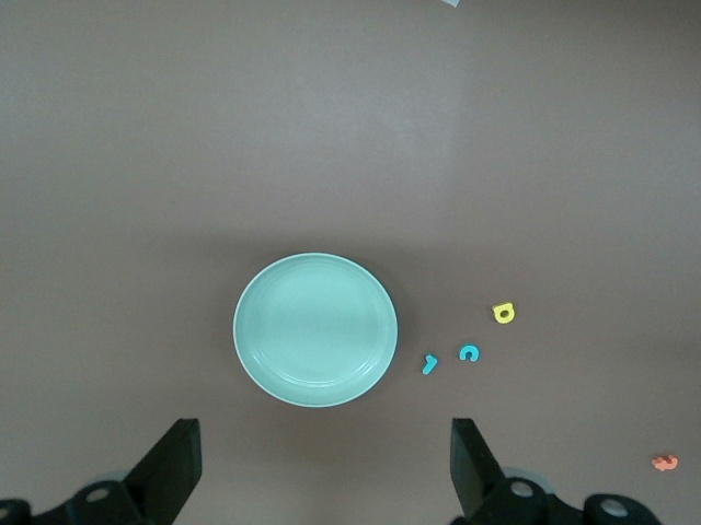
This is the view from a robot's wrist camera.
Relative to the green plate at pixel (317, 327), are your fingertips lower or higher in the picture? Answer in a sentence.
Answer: In the picture, the fingertips appear lower than the green plate at pixel (317, 327).
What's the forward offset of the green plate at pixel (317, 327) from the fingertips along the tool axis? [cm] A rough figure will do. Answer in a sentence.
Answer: Counting only the direction the gripper points, the green plate at pixel (317, 327) is ahead of the jaw tips by 37 cm.
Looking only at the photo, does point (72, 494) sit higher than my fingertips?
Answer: No.
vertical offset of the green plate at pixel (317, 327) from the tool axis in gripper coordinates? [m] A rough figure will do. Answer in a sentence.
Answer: The up/down move of the end effector in its own frame that lines it up with the green plate at pixel (317, 327) is 0.05 m down.
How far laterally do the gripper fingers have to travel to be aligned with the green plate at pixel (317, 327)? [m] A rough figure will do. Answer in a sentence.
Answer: The lateral offset of the green plate at pixel (317, 327) from the gripper fingertips is 0.04 m left.
